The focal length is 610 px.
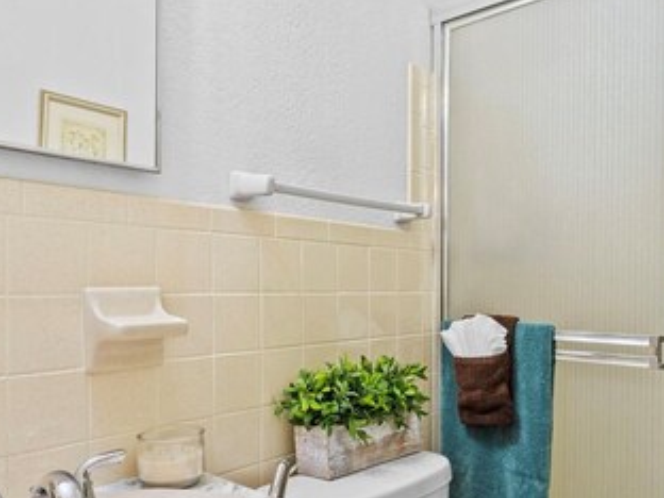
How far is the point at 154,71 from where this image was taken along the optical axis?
3.29ft

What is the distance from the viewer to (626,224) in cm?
127

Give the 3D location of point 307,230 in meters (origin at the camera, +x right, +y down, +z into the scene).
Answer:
(-0.05, -0.03, 1.23)

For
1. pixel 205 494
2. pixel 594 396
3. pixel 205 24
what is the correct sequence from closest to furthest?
pixel 205 494 < pixel 205 24 < pixel 594 396

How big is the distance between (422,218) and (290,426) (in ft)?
2.01

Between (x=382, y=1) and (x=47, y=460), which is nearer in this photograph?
(x=47, y=460)

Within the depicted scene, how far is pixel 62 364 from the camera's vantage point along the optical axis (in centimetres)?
87

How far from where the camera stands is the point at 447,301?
1.54 meters

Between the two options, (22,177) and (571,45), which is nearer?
(22,177)

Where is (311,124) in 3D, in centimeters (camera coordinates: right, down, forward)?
(-4, -25, 127)

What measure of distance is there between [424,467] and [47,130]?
87 cm

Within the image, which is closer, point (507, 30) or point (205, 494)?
point (205, 494)

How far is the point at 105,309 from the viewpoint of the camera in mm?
905

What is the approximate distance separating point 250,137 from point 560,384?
865mm

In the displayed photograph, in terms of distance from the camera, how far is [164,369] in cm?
99

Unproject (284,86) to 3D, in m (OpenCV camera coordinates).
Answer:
(-0.09, -0.31, 1.22)

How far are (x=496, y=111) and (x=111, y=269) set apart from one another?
980 millimetres

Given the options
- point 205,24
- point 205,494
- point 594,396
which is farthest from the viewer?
point 594,396

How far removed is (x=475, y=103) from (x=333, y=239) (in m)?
0.54

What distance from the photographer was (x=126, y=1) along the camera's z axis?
38.6 inches

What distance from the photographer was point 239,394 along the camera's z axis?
109cm

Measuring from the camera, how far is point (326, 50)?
4.32 feet
